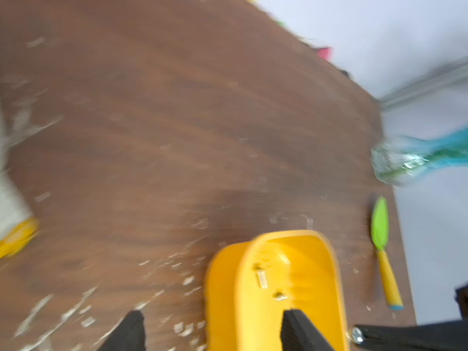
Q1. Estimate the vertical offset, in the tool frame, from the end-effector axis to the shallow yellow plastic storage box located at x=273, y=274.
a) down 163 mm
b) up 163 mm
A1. a

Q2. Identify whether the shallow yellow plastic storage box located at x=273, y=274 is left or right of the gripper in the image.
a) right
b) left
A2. a

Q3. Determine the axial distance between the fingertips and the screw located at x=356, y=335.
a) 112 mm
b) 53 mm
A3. b

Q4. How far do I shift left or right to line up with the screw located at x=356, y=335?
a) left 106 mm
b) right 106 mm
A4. b

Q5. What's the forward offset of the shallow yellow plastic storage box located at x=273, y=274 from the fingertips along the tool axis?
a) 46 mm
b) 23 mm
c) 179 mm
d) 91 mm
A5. c

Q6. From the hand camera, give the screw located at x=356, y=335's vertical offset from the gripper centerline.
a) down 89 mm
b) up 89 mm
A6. a

